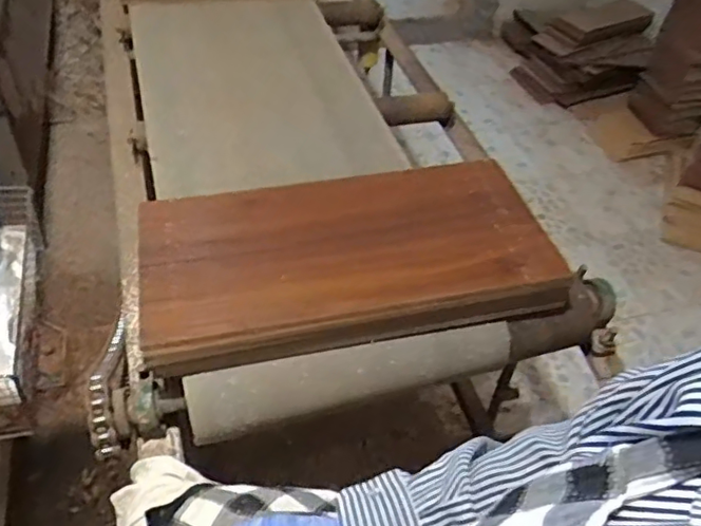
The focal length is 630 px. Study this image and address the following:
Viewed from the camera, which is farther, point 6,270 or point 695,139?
point 695,139

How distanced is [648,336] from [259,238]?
145.2 centimetres

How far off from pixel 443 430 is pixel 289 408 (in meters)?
0.809

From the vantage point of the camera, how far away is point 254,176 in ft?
3.433

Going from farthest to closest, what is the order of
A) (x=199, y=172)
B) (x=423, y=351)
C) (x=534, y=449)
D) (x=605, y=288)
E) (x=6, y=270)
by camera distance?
(x=199, y=172)
(x=605, y=288)
(x=423, y=351)
(x=6, y=270)
(x=534, y=449)

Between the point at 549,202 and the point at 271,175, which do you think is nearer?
the point at 271,175

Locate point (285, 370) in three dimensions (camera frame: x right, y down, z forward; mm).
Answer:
(-75, 124, 728)

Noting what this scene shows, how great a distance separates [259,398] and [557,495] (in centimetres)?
44.9

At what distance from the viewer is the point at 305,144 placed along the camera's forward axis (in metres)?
1.048

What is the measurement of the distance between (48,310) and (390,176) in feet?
4.158

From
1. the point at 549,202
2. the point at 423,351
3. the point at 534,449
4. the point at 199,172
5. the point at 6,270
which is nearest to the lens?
the point at 534,449

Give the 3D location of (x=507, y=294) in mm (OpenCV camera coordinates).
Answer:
(189, 38, 762)

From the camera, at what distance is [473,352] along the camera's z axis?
78.8cm

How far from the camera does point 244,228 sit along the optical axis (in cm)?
80.2

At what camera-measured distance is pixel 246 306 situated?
0.705 meters

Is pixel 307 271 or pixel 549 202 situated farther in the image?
pixel 549 202

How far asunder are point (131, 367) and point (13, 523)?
2.308ft

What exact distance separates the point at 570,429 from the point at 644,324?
1.534 m

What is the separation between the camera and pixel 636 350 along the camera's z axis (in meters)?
1.834

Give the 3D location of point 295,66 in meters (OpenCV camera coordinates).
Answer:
(-0.108, -0.385, 1.233)

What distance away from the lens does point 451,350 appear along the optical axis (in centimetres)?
77.9

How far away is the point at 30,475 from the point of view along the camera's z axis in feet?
4.375

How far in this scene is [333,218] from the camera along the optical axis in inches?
32.74
